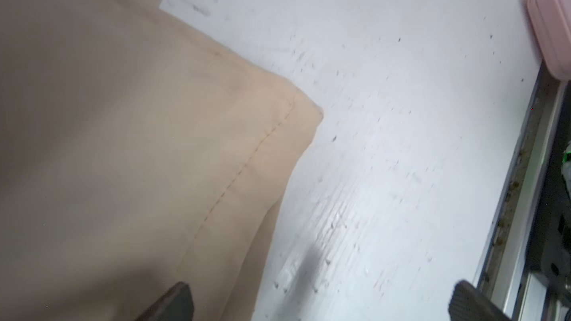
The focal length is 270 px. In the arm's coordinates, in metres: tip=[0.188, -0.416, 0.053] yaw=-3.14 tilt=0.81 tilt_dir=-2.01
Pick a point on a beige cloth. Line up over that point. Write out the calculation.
Beige cloth: pixel (123, 145)
Where the gripper would land: (282, 272)
Gap right in the image ≈ -0.072 m
Gap up in the image ≈ 0.052 m
Image right, in the arm's axes = (cos(yaw), sin(yaw)) = (cos(-3.14), sin(-3.14)) = (-1.000, -0.002)
Image up, in the arm's axes = (-sin(yaw), cos(yaw)) = (0.002, -1.000)
Move = gap right × image right + gap up × image up = -0.072 × (-1.000, -0.002) + 0.052 × (0.002, -1.000) = (0.072, -0.052) m
New position = tip + move = (0.188, -0.416) + (0.072, -0.052) = (0.260, -0.468) m
Distance to move = √(0.072² + (-0.052)²) = 0.089 m
Already lined up (within 0.02 m)? 0.089 ≥ 0.02, so no
